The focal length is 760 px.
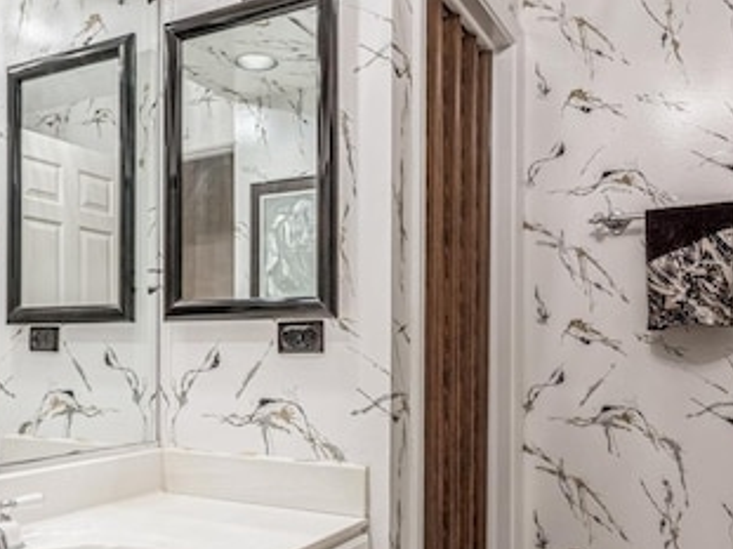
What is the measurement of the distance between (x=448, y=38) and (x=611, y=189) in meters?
0.71

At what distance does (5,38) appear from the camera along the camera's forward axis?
5.31 ft

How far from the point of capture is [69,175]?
178cm

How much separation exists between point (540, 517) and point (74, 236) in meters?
1.70

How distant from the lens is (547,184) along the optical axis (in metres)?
2.58

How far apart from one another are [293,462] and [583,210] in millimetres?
1354

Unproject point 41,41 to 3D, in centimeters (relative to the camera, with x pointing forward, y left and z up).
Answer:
(172, 73, 52)

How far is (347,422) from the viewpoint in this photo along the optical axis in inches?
63.8

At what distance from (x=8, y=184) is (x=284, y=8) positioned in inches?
28.3

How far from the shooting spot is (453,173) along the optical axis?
2220 mm

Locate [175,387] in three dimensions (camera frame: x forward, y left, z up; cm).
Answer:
(183, 47, -28)

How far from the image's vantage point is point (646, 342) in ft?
7.86

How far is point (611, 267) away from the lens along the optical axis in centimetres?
245

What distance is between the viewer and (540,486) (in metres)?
2.50

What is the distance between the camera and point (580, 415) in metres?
2.46

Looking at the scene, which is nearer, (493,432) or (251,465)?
(251,465)

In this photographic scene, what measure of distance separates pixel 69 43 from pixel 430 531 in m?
1.50

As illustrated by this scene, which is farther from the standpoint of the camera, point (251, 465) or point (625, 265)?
point (625, 265)

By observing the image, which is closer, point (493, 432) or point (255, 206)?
point (255, 206)

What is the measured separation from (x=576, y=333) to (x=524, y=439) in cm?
39

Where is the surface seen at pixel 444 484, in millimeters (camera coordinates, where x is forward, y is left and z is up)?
(2065, -210, -575)
